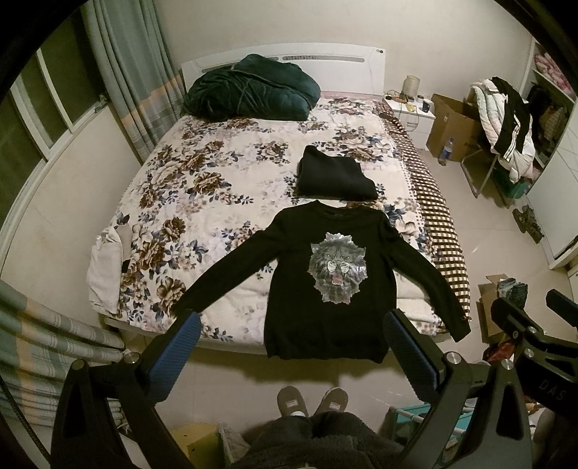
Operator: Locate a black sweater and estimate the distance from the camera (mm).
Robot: (326, 282), 746 millimeters
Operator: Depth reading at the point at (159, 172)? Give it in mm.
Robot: Approx. 1168 millimeters.
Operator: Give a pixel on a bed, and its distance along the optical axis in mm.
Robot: (224, 188), 1033 millimeters
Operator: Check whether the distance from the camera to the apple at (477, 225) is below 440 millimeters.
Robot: There isn't an apple in this view.
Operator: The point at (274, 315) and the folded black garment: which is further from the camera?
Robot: The folded black garment.
